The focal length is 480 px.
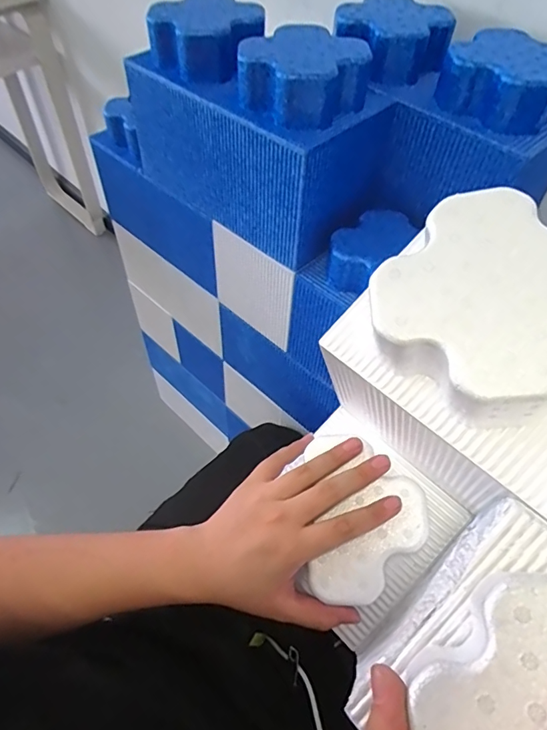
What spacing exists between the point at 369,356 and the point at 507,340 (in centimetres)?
9.0

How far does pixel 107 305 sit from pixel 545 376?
159.8 cm

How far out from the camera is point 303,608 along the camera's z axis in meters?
0.363

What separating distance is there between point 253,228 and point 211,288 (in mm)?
189

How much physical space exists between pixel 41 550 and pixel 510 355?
0.374 m

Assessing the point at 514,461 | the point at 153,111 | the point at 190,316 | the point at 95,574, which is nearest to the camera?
the point at 514,461

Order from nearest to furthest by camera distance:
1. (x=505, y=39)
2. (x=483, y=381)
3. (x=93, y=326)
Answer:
(x=483, y=381), (x=505, y=39), (x=93, y=326)

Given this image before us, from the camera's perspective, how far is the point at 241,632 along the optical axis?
0.407 m

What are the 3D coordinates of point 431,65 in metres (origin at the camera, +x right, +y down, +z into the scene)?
(0.182, -0.344, 0.567)

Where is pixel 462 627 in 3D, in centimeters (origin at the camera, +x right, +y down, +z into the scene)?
(10.1, 14.0, 25.3)

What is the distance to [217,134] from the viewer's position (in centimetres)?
54.1

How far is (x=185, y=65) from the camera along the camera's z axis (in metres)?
0.547

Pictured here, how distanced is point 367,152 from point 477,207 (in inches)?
12.14

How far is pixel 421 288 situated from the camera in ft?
0.905

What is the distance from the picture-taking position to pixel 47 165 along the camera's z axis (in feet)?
6.062

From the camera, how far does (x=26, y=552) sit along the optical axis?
1.245 feet

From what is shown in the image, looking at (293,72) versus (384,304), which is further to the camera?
(293,72)

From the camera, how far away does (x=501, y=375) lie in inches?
9.74

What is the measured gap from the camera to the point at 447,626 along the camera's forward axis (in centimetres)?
25.6

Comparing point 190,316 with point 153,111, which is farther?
point 190,316

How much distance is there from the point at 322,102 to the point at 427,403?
12.84 inches

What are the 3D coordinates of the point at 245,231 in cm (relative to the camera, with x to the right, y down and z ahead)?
(-3.5, -16.7, 60.5)

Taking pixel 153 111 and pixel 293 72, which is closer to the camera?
pixel 293 72
